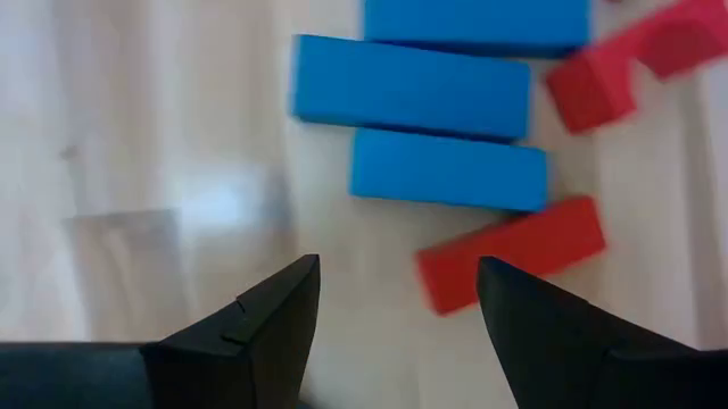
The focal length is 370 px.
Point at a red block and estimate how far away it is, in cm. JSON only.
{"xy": [554, 238], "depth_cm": 14.3}
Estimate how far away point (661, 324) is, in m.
0.168
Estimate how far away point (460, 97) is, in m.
0.138
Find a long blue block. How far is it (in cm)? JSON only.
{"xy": [411, 166], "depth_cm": 13.5}
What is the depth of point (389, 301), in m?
0.151
